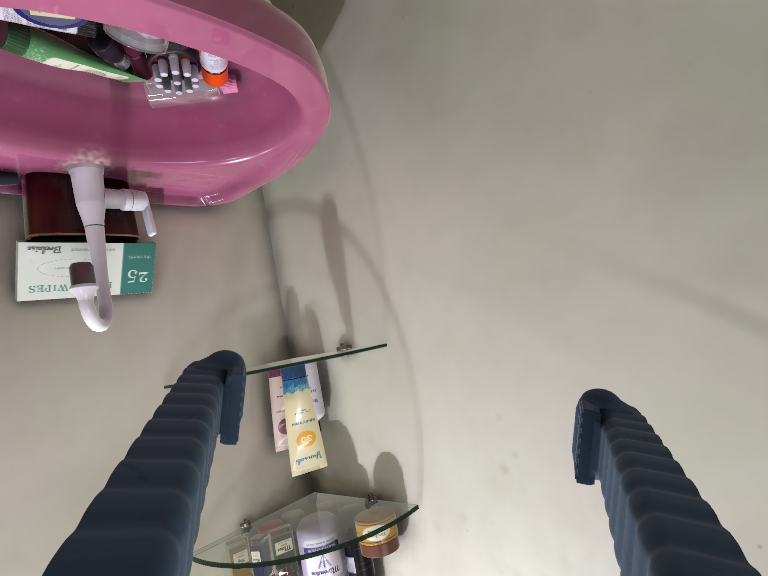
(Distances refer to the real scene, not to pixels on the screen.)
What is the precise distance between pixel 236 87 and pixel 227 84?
1.1cm

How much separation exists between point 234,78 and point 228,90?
1.7 cm

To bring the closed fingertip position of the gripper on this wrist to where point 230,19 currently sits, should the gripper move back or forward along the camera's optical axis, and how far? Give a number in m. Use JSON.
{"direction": "forward", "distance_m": 0.097}

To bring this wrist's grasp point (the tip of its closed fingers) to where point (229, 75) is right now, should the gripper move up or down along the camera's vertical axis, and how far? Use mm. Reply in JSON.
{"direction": "up", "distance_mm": 336}

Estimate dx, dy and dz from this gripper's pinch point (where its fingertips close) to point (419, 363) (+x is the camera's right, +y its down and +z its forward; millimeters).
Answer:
(35, 32, 387)

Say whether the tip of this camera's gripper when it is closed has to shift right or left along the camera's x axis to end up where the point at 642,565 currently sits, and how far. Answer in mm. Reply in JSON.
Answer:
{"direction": "right", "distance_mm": 51}

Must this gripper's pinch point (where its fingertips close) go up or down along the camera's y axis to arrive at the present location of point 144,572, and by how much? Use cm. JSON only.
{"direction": "up", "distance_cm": 2.1}

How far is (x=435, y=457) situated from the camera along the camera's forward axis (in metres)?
0.673

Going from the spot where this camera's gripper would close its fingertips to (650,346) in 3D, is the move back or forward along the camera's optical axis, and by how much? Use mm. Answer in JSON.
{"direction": "forward", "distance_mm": 197}

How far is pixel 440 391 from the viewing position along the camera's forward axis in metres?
0.661

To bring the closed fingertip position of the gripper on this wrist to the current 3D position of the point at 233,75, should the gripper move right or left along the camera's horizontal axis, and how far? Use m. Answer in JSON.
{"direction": "left", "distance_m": 0.201}

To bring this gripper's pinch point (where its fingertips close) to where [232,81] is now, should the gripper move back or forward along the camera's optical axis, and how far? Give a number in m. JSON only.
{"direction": "forward", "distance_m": 0.320}

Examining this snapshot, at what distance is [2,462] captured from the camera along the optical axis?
1.797 ft

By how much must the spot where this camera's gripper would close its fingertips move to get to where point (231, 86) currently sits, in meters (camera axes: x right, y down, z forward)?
(-0.204, -0.323, 0.322)

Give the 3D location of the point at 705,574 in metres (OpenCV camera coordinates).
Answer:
(0.068, 0.060, 0.104)

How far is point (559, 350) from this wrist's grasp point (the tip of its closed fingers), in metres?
0.315

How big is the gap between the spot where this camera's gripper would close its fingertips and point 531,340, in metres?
0.320

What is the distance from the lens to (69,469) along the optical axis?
0.592 m

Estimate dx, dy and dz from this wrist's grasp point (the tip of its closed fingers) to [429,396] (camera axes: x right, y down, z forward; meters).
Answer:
(0.048, 0.076, 0.379)
